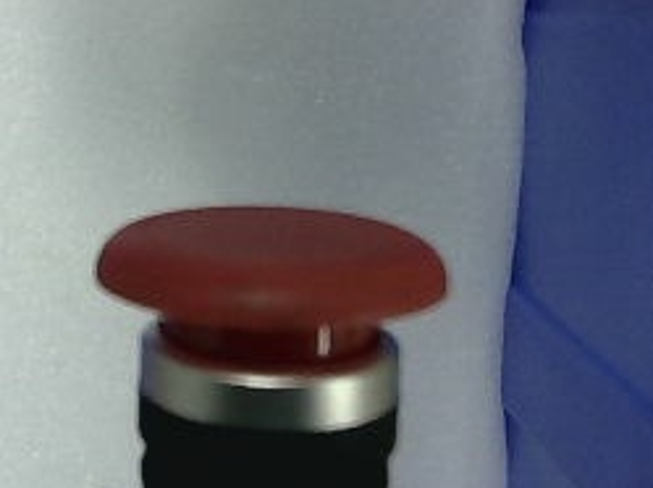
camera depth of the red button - 143 mm
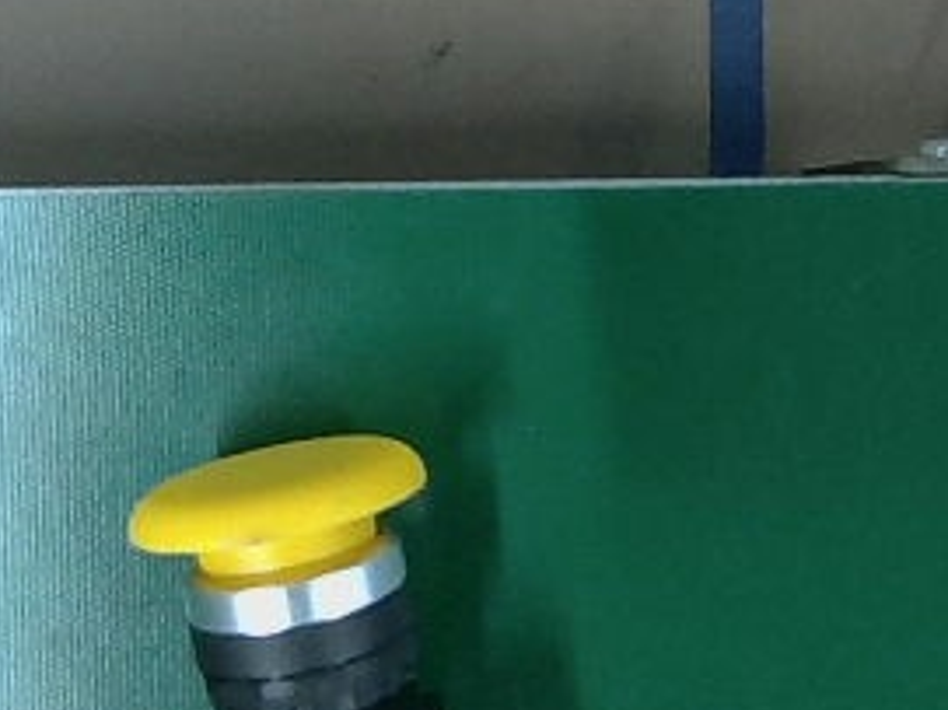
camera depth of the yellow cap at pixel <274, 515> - 210 mm
